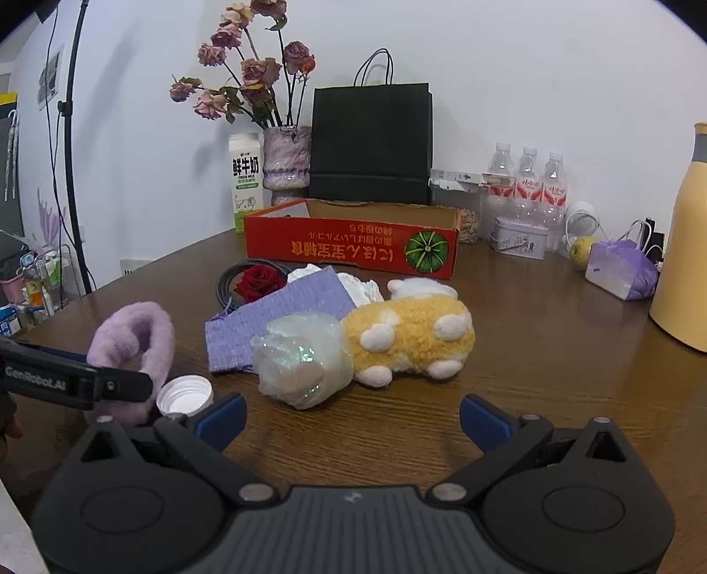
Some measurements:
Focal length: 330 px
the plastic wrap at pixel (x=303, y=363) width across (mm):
57
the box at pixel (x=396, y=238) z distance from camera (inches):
16.9
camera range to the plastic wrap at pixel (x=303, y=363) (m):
0.184
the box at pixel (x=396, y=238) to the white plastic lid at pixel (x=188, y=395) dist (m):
0.329
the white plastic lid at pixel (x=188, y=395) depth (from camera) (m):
0.195
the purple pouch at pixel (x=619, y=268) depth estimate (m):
0.397
